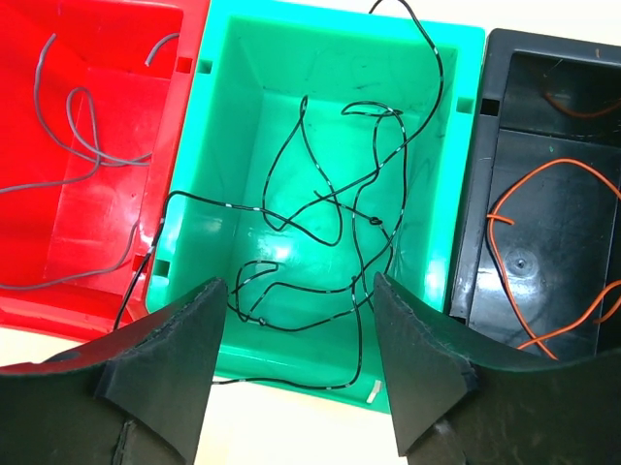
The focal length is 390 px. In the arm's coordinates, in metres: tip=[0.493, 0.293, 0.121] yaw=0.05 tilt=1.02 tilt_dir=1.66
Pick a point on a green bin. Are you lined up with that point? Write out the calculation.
Green bin: at (233, 58)
Going straight down, the gripper lands at: (314, 287)
Gap right in the image ≈ -0.032 m
Gap up in the image ≈ 0.107 m
Image right, in the arm's axes = (cos(yaw), sin(yaw)) = (cos(0.05), sin(0.05)) = (0.999, 0.050)
Image up, in the arm's axes = (-sin(yaw), cos(yaw)) = (-0.050, 0.999)
Move = gap right × image right + gap up × image up = -0.032 × (0.999, 0.050) + 0.107 × (-0.050, 0.999) = (-0.037, 0.105) m
Goal = tip + move = (0.493, 0.293) + (-0.037, 0.105) = (0.456, 0.398) m
Length of the move = √((-0.037)² + 0.105²) = 0.111 m
Lined up (within 0.02 m)? 0.111 ≥ 0.02, so no
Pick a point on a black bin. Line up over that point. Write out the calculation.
Black bin: at (485, 174)
Going straight down, the gripper lands at: (314, 287)
Gap right in the image ≈ 0.076 m
Gap up in the image ≈ 0.043 m
Image right, in the arm's axes = (cos(yaw), sin(yaw)) = (cos(0.05), sin(0.05)) = (0.999, 0.050)
Image up, in the arm's axes = (-sin(yaw), cos(yaw)) = (-0.050, 0.999)
Move = gap right × image right + gap up × image up = 0.076 × (0.999, 0.050) + 0.043 × (-0.050, 0.999) = (0.074, 0.047) m
Goal = tip + move = (0.493, 0.293) + (0.074, 0.047) = (0.567, 0.340) m
Length of the move = √(0.074² + 0.047²) = 0.088 m
Already lined up (within 0.02 m)? 0.088 ≥ 0.02, so no
